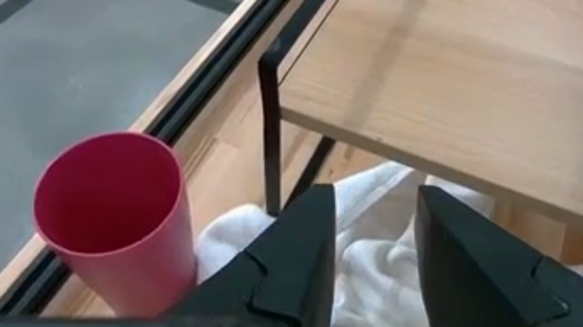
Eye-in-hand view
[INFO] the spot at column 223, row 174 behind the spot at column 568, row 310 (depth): 39.2 centimetres
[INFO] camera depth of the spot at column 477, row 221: 8.6 centimetres
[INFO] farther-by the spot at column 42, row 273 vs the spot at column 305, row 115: 9.5 centimetres
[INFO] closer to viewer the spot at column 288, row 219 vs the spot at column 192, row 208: The spot at column 288, row 219
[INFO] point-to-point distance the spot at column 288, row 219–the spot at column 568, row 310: 4.3 centimetres
